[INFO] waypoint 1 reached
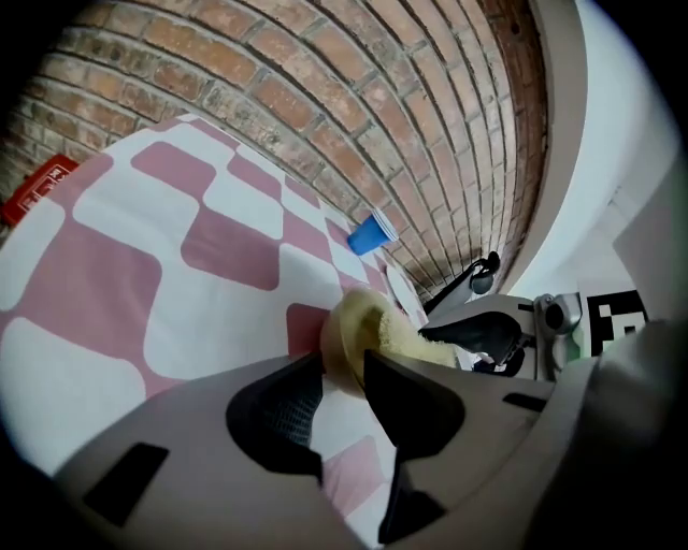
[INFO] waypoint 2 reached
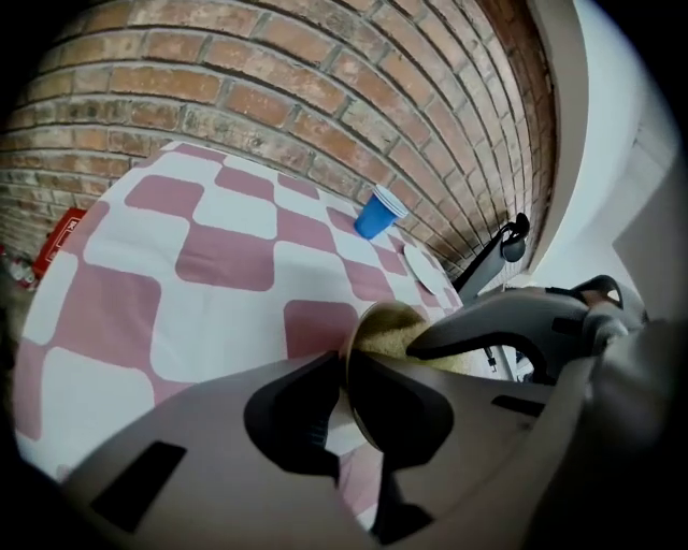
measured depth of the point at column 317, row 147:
0.26 m
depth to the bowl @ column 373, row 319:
0.14 m
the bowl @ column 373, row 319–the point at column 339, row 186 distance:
0.31 m
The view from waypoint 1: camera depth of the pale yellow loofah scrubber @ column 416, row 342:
0.13 m
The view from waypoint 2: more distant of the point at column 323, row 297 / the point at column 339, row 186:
the point at column 339, row 186
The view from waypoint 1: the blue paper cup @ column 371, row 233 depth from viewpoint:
0.30 m
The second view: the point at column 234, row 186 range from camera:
0.18 m
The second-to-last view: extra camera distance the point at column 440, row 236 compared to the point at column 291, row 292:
0.39 m
